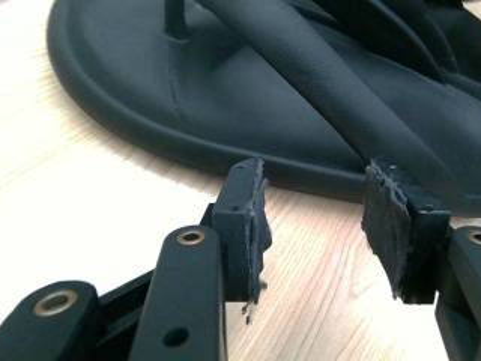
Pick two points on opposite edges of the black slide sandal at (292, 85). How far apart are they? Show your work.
Real span ≈ 7.2 cm
Endpoints: (272, 179), (307, 22)
Apparent span = √((307 − 272)² + (179 − 22)²) = 161 px
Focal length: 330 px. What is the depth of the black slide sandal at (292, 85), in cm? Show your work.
Distance from the camera = focal length × real span ÷ apparent span = 330 × 7.2 ÷ 161 = 14.8 cm
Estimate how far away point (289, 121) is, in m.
0.163
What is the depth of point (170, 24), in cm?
16.6
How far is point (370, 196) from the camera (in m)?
0.103
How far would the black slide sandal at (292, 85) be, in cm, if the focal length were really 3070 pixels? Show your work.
Distance from the camera = focal length × real span ÷ apparent span = 3070 × 7.2 ÷ 161 = 137.3 cm
